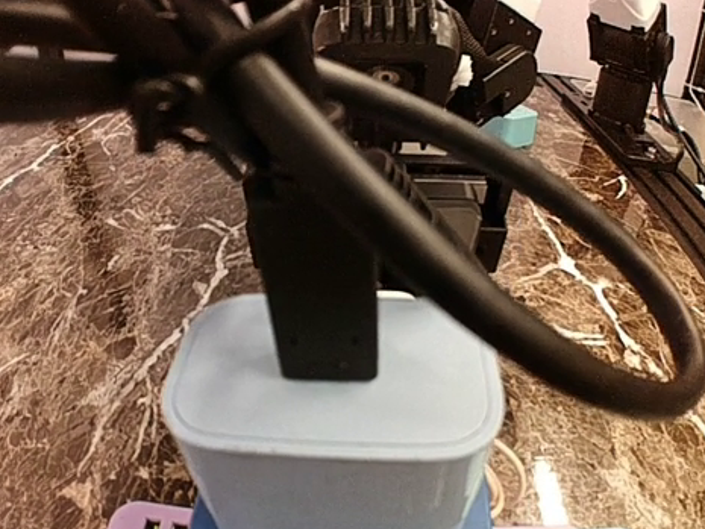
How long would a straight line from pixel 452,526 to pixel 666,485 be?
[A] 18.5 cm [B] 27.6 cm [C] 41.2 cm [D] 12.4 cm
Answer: A
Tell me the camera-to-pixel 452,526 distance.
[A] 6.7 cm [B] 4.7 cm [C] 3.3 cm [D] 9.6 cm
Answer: A
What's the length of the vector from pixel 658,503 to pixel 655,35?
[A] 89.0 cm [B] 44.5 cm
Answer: B
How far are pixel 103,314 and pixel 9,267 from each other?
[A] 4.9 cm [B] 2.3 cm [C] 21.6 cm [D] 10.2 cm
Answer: D
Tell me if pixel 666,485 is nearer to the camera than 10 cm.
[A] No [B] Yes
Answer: A
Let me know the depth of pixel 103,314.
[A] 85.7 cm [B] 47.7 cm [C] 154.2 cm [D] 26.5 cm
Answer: D
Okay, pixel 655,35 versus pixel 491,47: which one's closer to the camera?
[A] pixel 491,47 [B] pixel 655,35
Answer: A
